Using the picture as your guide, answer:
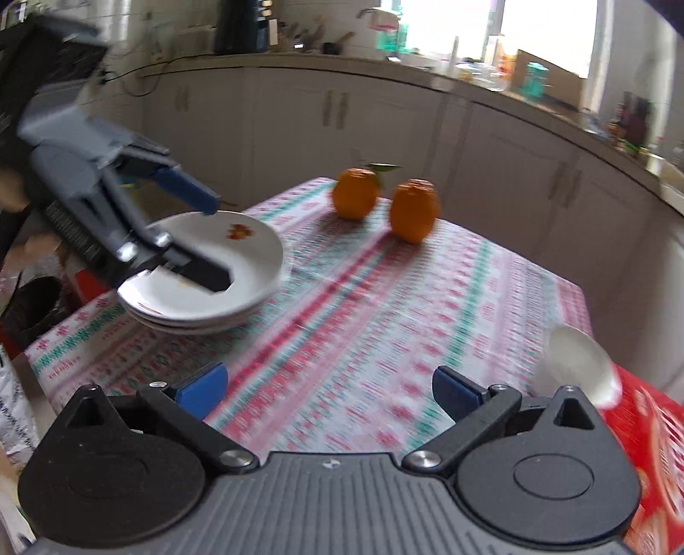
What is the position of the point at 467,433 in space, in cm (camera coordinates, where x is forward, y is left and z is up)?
(6.5, -3.2, -3.3)

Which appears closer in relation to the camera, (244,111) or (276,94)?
(276,94)

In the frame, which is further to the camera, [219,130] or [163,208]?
[163,208]

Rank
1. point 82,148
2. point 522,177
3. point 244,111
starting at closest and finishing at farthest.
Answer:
1. point 82,148
2. point 522,177
3. point 244,111

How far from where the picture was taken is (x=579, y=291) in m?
0.450

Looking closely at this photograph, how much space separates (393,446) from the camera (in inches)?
8.72

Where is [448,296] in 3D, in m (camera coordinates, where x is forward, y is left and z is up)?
(0.379, -0.146, -0.004)

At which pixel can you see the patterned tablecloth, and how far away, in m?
(385, 333), 0.315 m

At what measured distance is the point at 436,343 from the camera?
0.315 m

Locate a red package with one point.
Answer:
(654, 448)

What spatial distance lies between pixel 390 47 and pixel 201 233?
1.427m

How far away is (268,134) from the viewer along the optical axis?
1186 millimetres

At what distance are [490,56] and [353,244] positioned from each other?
130.5 centimetres

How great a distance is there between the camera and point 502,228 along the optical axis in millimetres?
979

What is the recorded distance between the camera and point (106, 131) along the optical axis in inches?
6.30

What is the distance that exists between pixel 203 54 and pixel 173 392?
5.444ft

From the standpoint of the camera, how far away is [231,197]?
1.463 metres

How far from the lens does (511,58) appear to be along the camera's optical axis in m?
0.943

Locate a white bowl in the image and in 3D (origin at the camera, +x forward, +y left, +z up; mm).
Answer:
(582, 367), at (265, -278, -83)

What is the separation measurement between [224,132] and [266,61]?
40.8 cm
